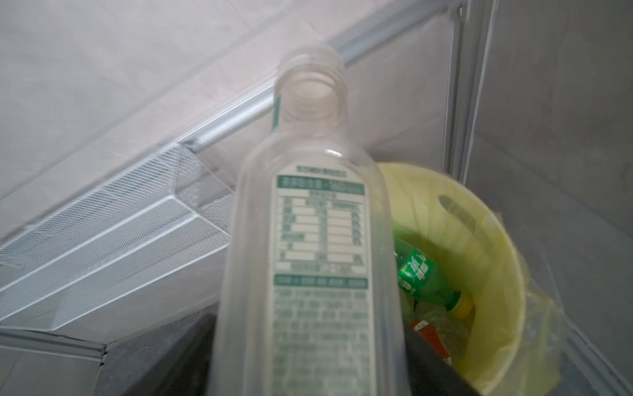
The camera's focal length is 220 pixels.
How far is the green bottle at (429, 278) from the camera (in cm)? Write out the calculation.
Physical size ≈ 5.4 cm
Edge pixels: (414, 298), (439, 267)
Size in the image = sqrt((439 - 414)^2 + (298 - 267)^2) = 40 px
Depth = focal length * physical size / size in the image = 220 * 5.4 / 40 = 29.7 cm
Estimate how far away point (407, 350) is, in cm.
7.8
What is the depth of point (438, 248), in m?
0.338
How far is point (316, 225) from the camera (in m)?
0.076
